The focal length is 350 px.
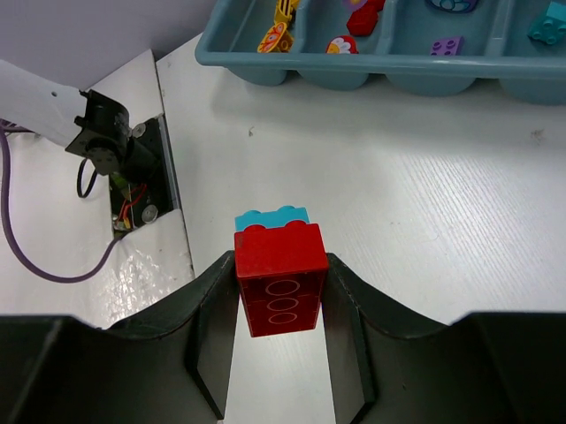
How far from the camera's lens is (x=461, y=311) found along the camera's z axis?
33.7cm

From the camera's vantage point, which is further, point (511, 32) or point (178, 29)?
point (178, 29)

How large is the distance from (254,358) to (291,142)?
0.283 metres

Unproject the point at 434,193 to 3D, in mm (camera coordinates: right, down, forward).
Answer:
(173, -20, 388)

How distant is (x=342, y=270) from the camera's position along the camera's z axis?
0.381 feet

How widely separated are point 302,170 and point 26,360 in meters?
0.440

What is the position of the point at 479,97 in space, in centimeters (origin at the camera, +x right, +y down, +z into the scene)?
(23.5, -13.3, 40.7)

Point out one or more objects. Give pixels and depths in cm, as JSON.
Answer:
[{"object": "teal brick", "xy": [271, 218], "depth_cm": 14.5}, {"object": "red brick", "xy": [281, 286], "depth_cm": 12.8}]

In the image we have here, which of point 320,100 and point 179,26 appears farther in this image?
point 179,26

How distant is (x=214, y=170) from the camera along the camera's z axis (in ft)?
1.720

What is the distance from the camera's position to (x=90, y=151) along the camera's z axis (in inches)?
17.82

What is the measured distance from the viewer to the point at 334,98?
0.486m

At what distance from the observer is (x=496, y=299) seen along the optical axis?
1.080 ft

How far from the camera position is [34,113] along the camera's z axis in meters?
0.397

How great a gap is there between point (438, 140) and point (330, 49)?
190 millimetres

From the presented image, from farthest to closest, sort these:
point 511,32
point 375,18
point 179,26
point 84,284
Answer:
point 179,26, point 84,284, point 375,18, point 511,32

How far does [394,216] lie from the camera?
1.296 ft

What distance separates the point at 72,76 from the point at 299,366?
2.304 ft
